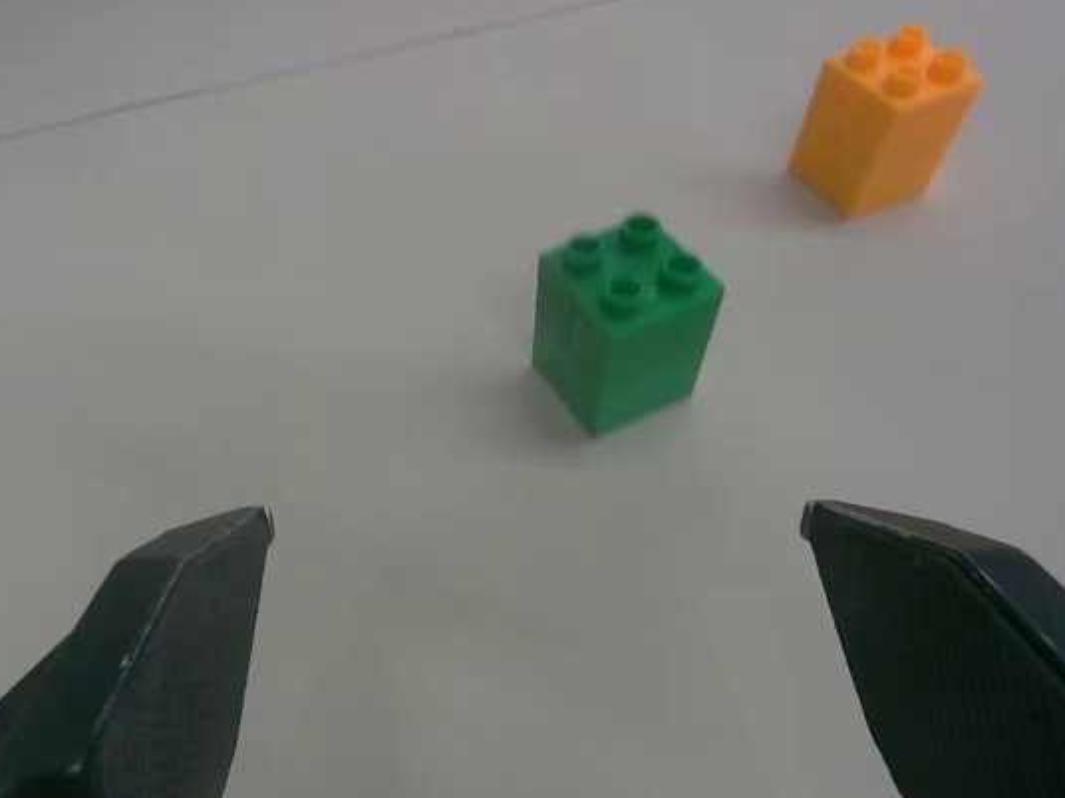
The real width of the green cube @ (628, 318) is roughly 0.049 m.
The depth of the green cube @ (628, 318) is 0.166 m.
